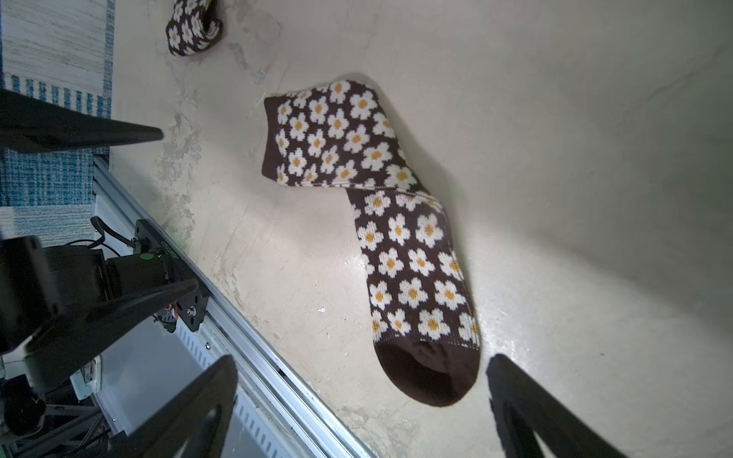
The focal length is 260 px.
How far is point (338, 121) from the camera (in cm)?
20.8
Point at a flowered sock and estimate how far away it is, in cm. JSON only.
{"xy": [332, 140], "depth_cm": 21.1}
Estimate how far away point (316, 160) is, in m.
0.221
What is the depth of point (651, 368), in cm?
13.6
